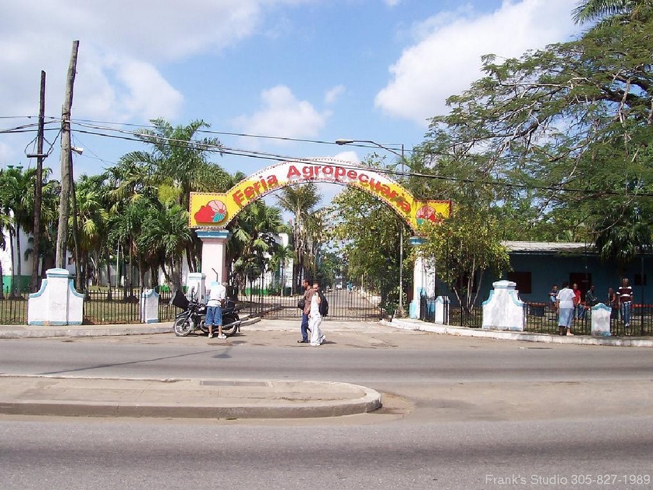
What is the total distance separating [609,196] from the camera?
20.6 meters

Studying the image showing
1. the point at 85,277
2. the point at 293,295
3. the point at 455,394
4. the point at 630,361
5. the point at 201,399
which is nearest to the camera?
the point at 201,399

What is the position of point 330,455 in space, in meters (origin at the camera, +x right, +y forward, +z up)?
(0.03, 6.50, -2.10)

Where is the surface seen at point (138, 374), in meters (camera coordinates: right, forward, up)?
(-3.27, 11.36, -2.26)

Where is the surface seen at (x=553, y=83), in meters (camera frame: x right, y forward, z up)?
(7.16, 20.53, 5.07)

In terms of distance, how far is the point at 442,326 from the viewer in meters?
23.2

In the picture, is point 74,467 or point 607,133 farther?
point 607,133

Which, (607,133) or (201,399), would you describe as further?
(607,133)

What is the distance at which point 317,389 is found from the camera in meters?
9.79

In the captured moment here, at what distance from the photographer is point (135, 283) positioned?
71.0m

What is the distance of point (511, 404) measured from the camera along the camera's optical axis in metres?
9.69

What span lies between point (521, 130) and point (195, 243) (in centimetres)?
1696

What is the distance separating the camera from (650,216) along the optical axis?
21.4 meters

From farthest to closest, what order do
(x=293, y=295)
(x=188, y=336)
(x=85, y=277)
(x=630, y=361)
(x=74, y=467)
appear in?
(x=293, y=295)
(x=85, y=277)
(x=188, y=336)
(x=630, y=361)
(x=74, y=467)

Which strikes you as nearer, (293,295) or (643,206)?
(643,206)

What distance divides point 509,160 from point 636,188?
3.94 m

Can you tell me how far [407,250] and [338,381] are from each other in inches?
710

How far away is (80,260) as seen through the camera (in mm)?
38844

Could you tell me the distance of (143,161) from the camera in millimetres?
31234

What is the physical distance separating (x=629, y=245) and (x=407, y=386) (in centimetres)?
2115

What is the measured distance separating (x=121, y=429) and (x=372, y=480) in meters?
3.14

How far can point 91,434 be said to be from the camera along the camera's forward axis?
23.2 feet

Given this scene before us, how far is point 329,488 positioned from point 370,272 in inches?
1027
